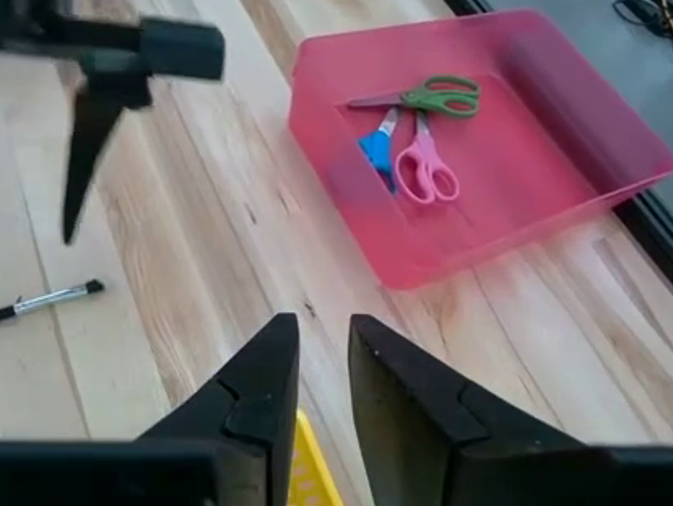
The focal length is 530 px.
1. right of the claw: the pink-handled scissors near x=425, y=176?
Yes.
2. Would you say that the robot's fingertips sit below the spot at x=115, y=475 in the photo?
No.
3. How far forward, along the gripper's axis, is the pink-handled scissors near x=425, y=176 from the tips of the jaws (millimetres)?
306
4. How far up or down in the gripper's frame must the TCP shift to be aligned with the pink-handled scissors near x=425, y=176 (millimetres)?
38 down
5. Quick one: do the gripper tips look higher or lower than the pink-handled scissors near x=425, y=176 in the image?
Lower.
